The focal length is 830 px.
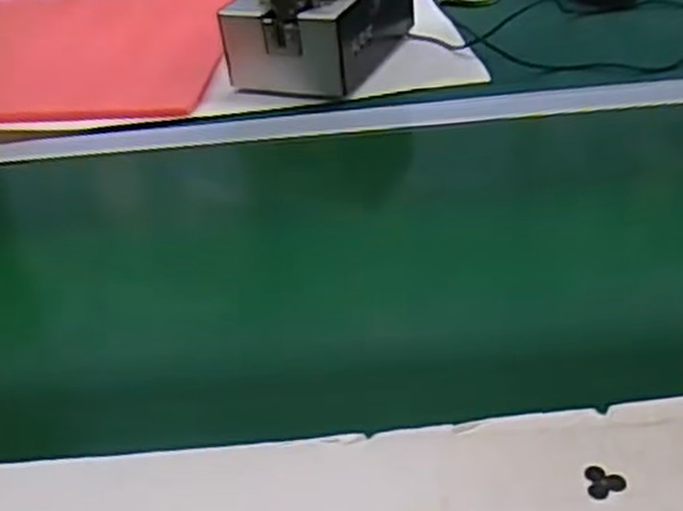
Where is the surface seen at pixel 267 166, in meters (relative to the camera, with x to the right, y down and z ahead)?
(-0.113, -0.134, 1.273)

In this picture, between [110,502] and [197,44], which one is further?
[197,44]

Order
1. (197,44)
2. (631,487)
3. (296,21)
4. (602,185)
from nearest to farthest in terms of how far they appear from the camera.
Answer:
(631,487) < (296,21) < (197,44) < (602,185)

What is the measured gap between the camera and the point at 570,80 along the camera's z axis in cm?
78.4

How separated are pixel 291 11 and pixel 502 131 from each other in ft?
1.830

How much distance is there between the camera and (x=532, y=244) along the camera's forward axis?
1268 mm

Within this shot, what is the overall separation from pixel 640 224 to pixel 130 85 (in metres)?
0.748

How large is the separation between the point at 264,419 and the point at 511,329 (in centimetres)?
42.6

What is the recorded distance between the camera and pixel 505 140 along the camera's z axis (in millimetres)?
1245

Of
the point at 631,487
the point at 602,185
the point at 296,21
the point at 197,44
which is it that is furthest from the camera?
the point at 602,185

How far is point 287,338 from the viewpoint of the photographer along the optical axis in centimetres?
135.1

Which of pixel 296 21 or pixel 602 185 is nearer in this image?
pixel 296 21

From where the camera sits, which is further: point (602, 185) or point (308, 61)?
point (602, 185)

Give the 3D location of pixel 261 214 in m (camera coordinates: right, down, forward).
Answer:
(-0.125, -0.062, 1.297)

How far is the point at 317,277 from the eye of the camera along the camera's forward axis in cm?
133.3

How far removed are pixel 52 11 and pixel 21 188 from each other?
11.03 inches

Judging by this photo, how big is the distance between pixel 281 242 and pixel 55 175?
351mm

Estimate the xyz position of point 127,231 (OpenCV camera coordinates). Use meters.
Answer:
(-0.327, -0.036, 1.271)

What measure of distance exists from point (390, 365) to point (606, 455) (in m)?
0.944

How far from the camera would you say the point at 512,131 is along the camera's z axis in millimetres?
1239

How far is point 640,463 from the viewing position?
397mm

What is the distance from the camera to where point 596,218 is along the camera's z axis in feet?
4.036

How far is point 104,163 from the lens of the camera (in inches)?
48.80
